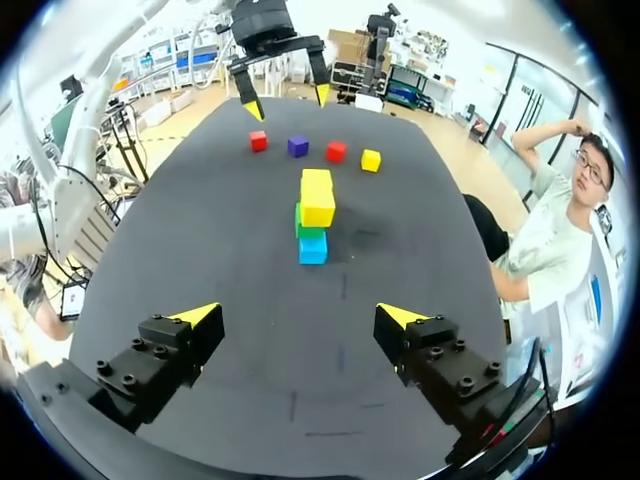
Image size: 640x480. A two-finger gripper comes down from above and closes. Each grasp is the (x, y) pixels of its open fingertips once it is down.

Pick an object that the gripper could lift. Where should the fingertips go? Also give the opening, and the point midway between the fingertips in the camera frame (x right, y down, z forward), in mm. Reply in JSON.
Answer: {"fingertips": [[246, 146], [270, 142]], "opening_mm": 51, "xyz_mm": [-102, -184, 402]}

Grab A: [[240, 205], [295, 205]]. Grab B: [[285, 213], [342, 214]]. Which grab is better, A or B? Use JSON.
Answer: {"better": "B", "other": "finger_hits_object"}

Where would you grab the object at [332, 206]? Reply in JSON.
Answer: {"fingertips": [[290, 206], [337, 208]]}

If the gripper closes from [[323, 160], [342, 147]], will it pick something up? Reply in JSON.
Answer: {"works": true}

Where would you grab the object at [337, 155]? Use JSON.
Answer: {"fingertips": [[323, 150], [349, 159]]}

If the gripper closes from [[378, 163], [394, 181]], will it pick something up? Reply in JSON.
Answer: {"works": false, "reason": "finger_hits_object"}

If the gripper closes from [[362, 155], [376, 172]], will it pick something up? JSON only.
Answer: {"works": true}

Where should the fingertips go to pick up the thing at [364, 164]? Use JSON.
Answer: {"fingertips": [[353, 158], [385, 169]]}

